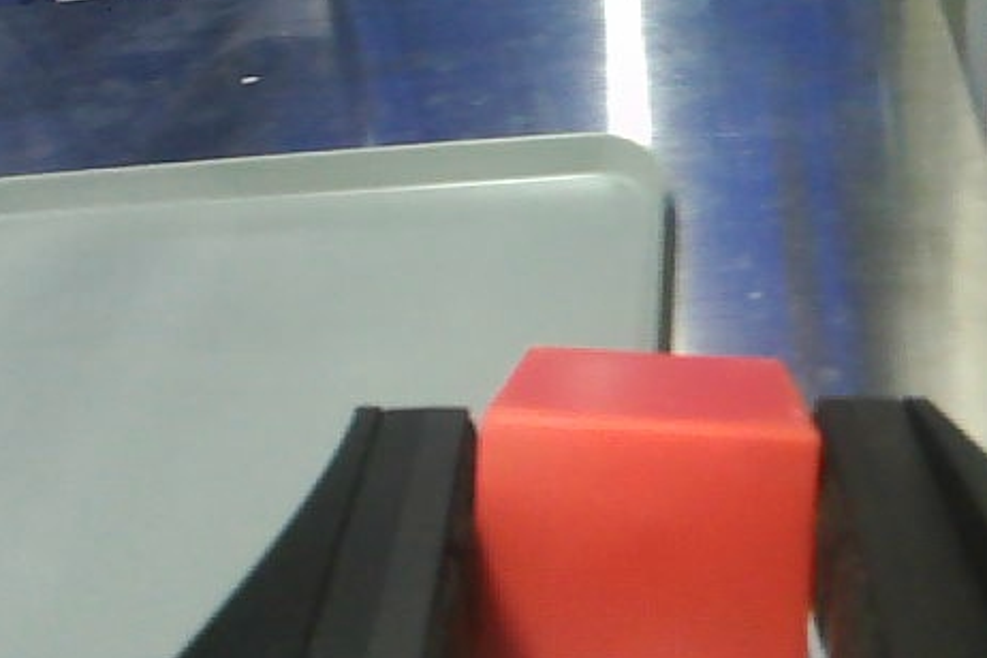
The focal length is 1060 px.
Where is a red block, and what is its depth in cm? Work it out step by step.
Location: (648, 481)
Endpoints: (478, 541), (811, 554)
Size in pixels = sqrt((811 - 478)^2 + (554 - 541)^2) = 333 px
Real size ≈ 3.2 cm
Distance from the camera = focal length * real size / size in pixels = 1060 * 3.2 / 333 = 10.2 cm
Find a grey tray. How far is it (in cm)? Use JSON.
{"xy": [178, 330], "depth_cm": 40.7}
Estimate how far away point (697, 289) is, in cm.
38.1
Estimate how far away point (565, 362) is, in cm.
11.5
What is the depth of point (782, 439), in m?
0.101
